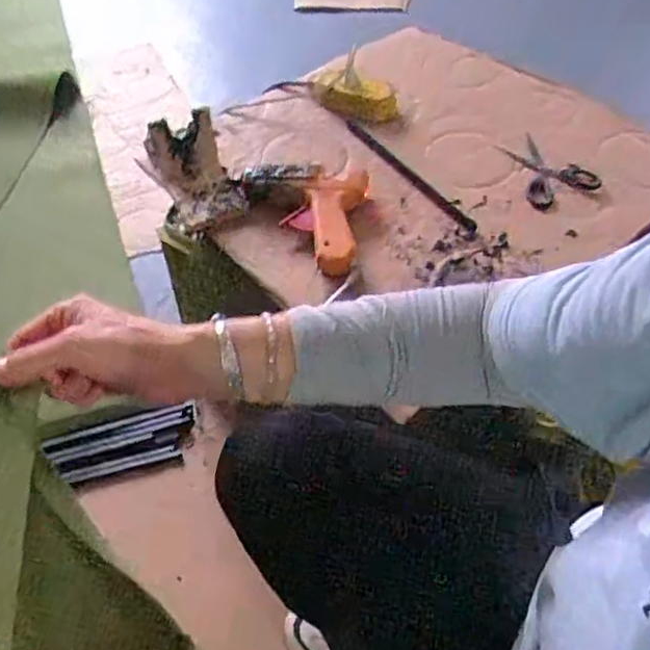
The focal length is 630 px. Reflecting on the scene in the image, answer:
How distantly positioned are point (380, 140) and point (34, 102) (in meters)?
0.90

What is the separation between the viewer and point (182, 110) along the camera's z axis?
55.80 inches

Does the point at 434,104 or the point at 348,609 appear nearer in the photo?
the point at 348,609

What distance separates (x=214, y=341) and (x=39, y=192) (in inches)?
46.35

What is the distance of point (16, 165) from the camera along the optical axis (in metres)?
1.34

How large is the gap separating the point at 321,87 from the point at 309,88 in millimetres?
20

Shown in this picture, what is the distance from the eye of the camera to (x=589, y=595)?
1.095 feet

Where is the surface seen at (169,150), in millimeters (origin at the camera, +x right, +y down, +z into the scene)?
(-195, -217, 788)

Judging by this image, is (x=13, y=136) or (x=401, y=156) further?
(x=13, y=136)

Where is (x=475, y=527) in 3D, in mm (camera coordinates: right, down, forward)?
(125, 168, 522)

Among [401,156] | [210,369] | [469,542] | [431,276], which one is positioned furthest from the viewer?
[401,156]

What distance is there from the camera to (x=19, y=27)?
1.49m

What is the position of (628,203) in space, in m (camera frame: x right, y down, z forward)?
(0.365, -0.146, 0.781)

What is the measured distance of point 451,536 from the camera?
526 mm

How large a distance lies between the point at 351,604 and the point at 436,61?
77.0cm

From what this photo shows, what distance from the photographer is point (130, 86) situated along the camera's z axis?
1.47m

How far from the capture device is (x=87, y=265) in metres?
1.47

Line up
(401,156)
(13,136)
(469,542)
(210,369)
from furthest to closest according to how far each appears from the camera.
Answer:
(13,136) > (401,156) > (469,542) > (210,369)

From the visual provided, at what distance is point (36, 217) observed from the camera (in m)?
1.40

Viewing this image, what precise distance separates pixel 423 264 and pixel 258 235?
197mm

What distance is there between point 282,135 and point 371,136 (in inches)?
4.68

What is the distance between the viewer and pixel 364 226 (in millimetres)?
747

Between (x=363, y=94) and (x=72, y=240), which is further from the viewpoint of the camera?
(x=72, y=240)
